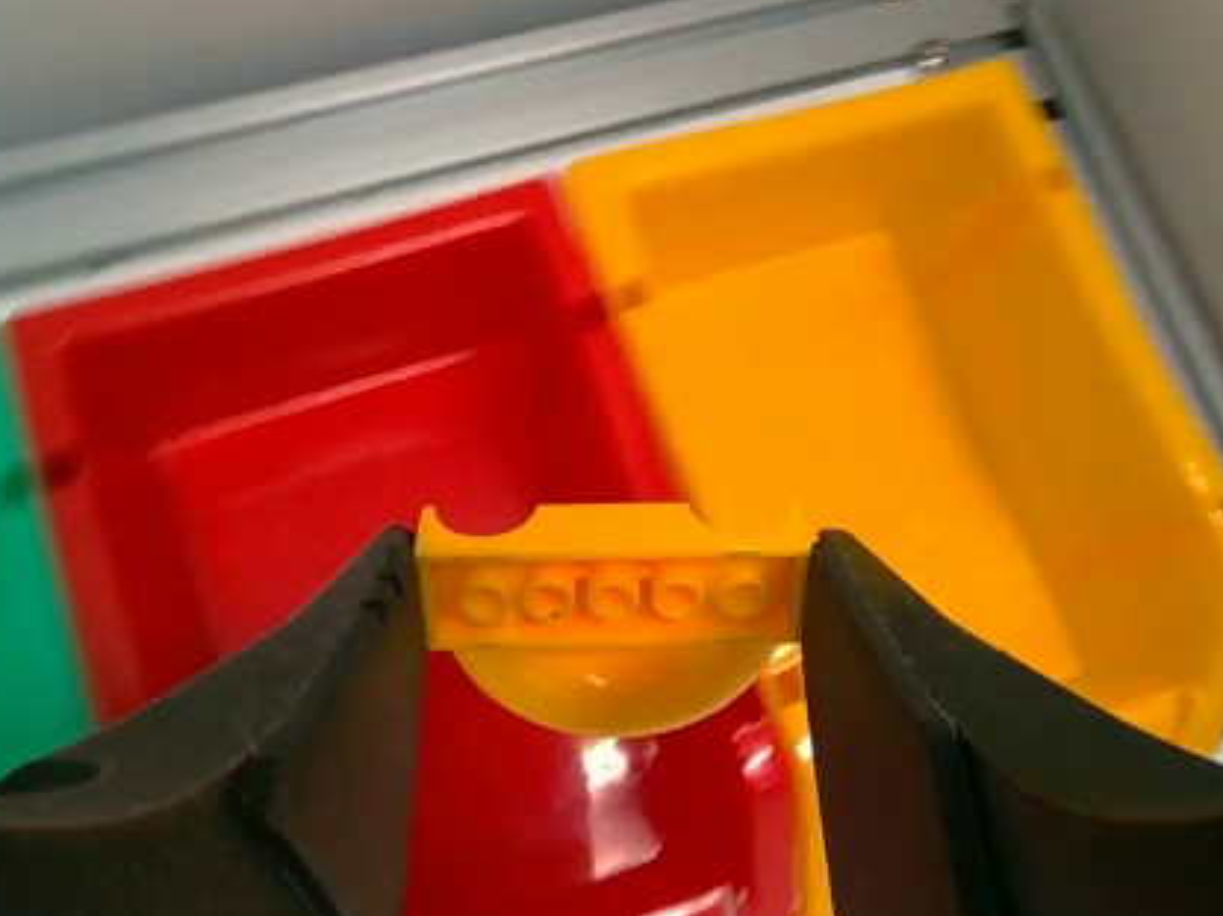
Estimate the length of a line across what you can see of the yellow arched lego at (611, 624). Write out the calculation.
Real size ≈ 3.0 cm
Edge pixels: (611, 505), (611, 737)
Apparent size = 737 − 505 = 232 px
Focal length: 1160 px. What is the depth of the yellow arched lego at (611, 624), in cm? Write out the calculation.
Distance = focal length × real size / apparent size = 1160 × 3.0 / 232 = 15.0 cm
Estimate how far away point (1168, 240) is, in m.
0.427
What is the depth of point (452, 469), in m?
0.314
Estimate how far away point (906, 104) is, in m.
0.287
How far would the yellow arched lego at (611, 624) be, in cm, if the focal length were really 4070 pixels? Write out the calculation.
Distance = focal length × real size / apparent size = 4070 × 3.0 / 232 = 52.6 cm
